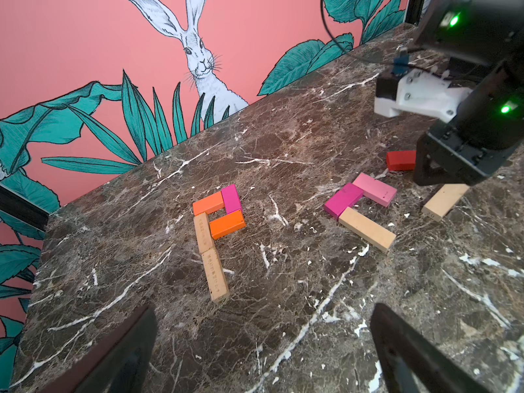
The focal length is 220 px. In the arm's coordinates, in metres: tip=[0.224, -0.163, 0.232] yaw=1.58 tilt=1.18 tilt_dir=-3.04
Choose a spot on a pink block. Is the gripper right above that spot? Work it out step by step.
Pink block: at (379, 191)
Going straight down, the gripper lands at: (302, 362)
Gap right in the picture ≈ 0.146 m
Gap up in the picture ≈ 0.200 m
Picture right, in the arm's axes = (cos(yaw), sin(yaw)) = (cos(1.58), sin(1.58)) = (-0.009, 1.000)
Picture up, in the arm's axes = (-sin(yaw), cos(yaw)) = (-1.000, -0.009)
Move = gap right × picture right + gap up × picture up = 0.146 × (-0.009, 1.000) + 0.200 × (-1.000, -0.009) = (-0.201, 0.144) m
Target = tip + move = (0.224, -0.163) + (-0.201, 0.144) = (0.023, -0.019) m
Length of the move = √((-0.201)² + 0.144²) = 0.247 m
Lined up (within 0.02 m)? 0.247 ≥ 0.02, so no
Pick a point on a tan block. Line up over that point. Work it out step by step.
Tan block: at (379, 236)
Going straight down, the gripper lands at: (302, 362)
Gap right in the picture ≈ 0.123 m
Gap up in the picture ≈ 0.130 m
Picture right, in the arm's axes = (cos(yaw), sin(yaw)) = (cos(1.58), sin(1.58)) = (-0.009, 1.000)
Picture up, in the arm's axes = (-sin(yaw), cos(yaw)) = (-1.000, -0.009)
Move = gap right × picture right + gap up × picture up = 0.123 × (-0.009, 1.000) + 0.130 × (-1.000, -0.009) = (-0.131, 0.122) m
Target = tip + move = (0.224, -0.163) + (-0.131, 0.122) = (0.093, -0.041) m
Length of the move = √((-0.131)² + 0.122²) = 0.179 m
Lined up to begin with (within 0.02 m)? 0.179 ≥ 0.02, so no
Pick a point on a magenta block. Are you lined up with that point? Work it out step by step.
Magenta block: at (230, 194)
Going straight down, the gripper lands at: (302, 362)
Gap right in the picture ≈ -0.105 m
Gap up in the picture ≈ 0.244 m
Picture right, in the arm's axes = (cos(yaw), sin(yaw)) = (cos(1.58), sin(1.58)) = (-0.009, 1.000)
Picture up, in the arm's axes = (-sin(yaw), cos(yaw)) = (-1.000, -0.009)
Move = gap right × picture right + gap up × picture up = -0.105 × (-0.009, 1.000) + 0.244 × (-1.000, -0.009) = (-0.243, -0.107) m
Target = tip + move = (0.224, -0.163) + (-0.243, -0.107) = (-0.019, -0.270) m
Length of the move = √((-0.243)² + (-0.107)²) = 0.266 m
Lined up (within 0.02 m)? 0.266 ≥ 0.02, so no
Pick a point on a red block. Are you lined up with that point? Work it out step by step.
Red block: at (401, 160)
Going straight down, the gripper lands at: (302, 362)
Gap right in the picture ≈ 0.198 m
Gap up in the picture ≈ 0.253 m
Picture right, in the arm's axes = (cos(yaw), sin(yaw)) = (cos(1.58), sin(1.58)) = (-0.009, 1.000)
Picture up, in the arm's axes = (-sin(yaw), cos(yaw)) = (-1.000, -0.009)
Move = gap right × picture right + gap up × picture up = 0.198 × (-0.009, 1.000) + 0.253 × (-1.000, -0.009) = (-0.255, 0.196) m
Target = tip + move = (0.224, -0.163) + (-0.255, 0.196) = (-0.031, 0.033) m
Length of the move = √((-0.255)² + 0.196²) = 0.322 m
Lined up (within 0.02 m)? 0.322 ≥ 0.02, so no
